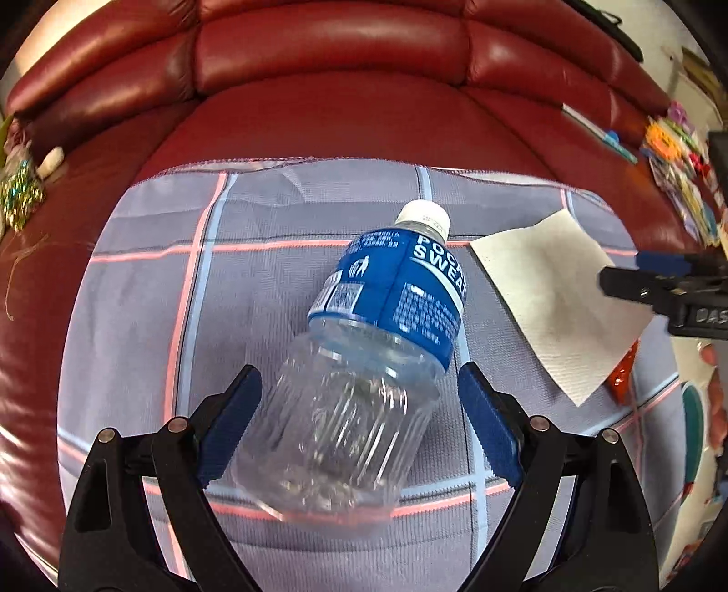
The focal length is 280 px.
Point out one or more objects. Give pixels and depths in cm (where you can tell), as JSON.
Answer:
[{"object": "plastic bottle", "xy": [364, 364]}, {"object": "checked cloth", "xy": [255, 282], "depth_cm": 16.6}]

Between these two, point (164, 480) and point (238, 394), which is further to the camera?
point (238, 394)

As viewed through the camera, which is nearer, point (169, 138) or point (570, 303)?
point (570, 303)

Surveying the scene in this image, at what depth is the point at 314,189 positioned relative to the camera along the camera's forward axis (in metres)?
0.204

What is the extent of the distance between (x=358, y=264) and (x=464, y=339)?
0.084m

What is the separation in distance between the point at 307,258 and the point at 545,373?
0.172 meters

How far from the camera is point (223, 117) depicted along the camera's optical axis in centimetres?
37.7

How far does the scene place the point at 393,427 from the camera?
0.414 feet

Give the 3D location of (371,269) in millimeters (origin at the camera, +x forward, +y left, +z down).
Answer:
(110, -5, -10)

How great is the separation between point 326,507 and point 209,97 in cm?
75.4

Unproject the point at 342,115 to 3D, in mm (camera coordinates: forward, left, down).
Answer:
(379, 26, -283)

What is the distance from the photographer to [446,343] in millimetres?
104

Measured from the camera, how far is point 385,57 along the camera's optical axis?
19.43 inches

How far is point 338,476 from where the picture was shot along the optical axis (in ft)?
0.385

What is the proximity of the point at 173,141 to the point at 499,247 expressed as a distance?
0.502 m

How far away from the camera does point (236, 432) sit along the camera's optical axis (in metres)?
0.083

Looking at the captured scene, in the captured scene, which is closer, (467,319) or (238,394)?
(238,394)

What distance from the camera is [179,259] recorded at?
0.172 m
